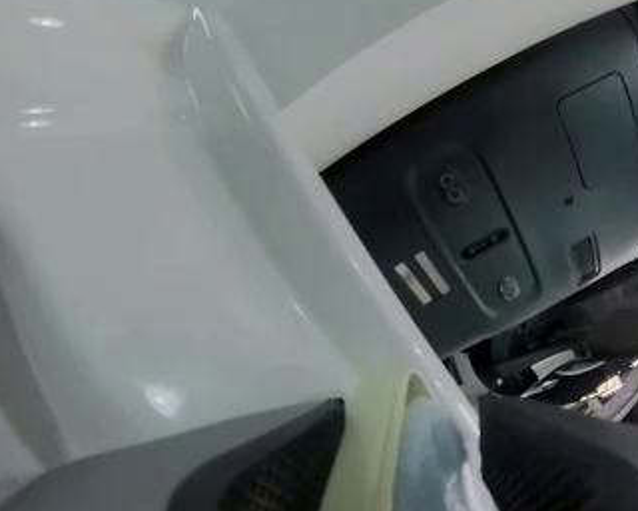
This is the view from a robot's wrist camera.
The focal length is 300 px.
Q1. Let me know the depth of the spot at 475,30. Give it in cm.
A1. 15.2cm.

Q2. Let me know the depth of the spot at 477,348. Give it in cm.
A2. 90.7cm.

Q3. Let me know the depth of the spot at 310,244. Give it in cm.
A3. 12.7cm.

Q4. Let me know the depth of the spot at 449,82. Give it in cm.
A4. 28.0cm.

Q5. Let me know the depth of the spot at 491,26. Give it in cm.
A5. 15.4cm.

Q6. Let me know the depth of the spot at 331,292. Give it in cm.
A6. 12.7cm.

